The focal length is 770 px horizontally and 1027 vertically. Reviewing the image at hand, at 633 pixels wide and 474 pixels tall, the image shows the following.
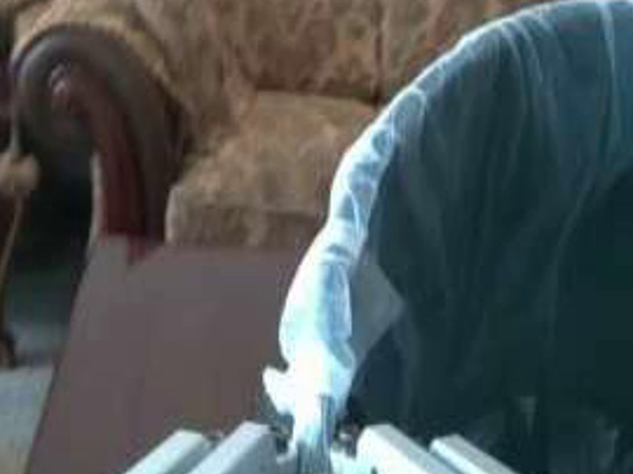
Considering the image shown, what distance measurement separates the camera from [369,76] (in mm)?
2110

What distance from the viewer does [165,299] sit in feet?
3.45

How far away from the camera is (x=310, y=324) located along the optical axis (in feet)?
0.68

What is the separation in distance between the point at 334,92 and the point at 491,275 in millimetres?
1849

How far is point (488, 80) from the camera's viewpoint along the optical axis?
265 millimetres

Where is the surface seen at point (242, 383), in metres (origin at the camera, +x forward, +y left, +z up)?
(0.907, 0.089, -0.128)

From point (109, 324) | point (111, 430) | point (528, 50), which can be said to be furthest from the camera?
point (109, 324)

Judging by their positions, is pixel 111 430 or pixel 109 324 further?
pixel 109 324

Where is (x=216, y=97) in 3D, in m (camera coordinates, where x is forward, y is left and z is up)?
(1.705, 0.228, 0.238)

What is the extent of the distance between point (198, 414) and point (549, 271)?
609mm

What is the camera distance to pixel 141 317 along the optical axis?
3.295 ft

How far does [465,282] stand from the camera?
268 millimetres

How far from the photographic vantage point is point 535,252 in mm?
280

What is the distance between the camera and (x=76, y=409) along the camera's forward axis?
2.707ft

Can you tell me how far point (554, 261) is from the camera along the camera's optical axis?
283mm

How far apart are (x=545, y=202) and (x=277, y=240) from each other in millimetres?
1309

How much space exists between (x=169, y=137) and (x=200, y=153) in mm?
82

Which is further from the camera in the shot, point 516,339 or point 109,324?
point 109,324

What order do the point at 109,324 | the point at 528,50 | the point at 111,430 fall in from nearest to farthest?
the point at 528,50 → the point at 111,430 → the point at 109,324

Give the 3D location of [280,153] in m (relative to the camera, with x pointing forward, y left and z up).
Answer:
(1.669, 0.082, 0.139)

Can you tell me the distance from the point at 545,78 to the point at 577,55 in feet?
0.05

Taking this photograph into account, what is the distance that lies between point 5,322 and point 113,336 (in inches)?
41.60
